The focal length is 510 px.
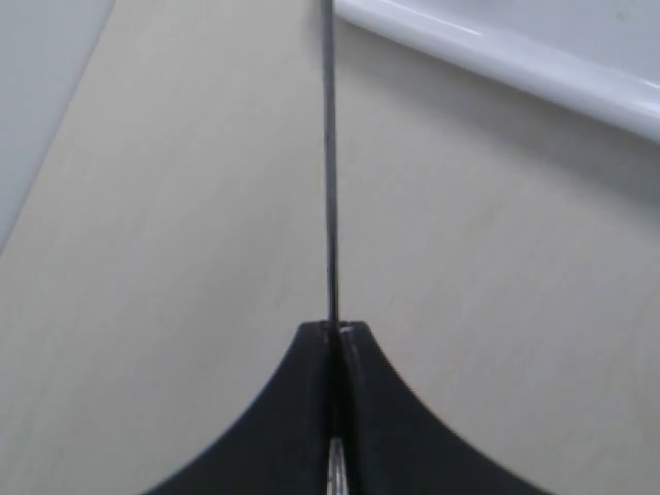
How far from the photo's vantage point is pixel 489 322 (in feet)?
0.549

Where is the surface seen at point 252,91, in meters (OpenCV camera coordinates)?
(-0.036, -0.064, 0.244)

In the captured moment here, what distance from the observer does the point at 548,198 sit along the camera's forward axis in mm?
165

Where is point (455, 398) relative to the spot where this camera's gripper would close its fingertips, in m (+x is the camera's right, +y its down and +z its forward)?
(0.040, 0.025, 0.049)

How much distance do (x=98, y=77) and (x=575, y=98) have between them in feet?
0.887

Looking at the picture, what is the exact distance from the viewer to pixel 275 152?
22.8 centimetres

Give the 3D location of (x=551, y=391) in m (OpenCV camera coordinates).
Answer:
(0.067, 0.050, 0.154)

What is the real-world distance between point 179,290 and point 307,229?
0.248 ft

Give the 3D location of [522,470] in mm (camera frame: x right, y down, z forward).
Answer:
(58, 74, 154)

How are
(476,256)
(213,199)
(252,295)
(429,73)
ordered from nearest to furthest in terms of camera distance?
(476,256), (429,73), (252,295), (213,199)

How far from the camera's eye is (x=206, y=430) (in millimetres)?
218

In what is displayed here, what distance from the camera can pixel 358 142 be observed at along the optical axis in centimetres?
20.7

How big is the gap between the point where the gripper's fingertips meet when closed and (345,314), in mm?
75

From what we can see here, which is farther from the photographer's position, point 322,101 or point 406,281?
point 322,101

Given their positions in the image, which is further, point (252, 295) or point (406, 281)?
point (252, 295)

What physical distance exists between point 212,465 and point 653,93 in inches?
6.15

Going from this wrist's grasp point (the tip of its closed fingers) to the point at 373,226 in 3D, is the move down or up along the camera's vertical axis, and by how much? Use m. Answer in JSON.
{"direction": "up", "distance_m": 0.031}

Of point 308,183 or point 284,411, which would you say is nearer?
point 284,411

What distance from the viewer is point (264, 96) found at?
0.239m

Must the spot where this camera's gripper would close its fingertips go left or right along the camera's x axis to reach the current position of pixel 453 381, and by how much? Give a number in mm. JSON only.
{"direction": "right", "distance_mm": 40}

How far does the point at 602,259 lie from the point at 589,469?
60 millimetres

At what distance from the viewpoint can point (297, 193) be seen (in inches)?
8.58

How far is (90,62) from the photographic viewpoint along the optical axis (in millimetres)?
321

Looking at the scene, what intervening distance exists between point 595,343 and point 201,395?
0.516ft

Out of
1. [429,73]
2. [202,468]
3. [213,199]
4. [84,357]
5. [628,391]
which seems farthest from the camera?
[84,357]

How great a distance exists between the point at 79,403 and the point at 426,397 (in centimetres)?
18.7

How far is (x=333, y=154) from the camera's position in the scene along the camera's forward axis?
21.1cm
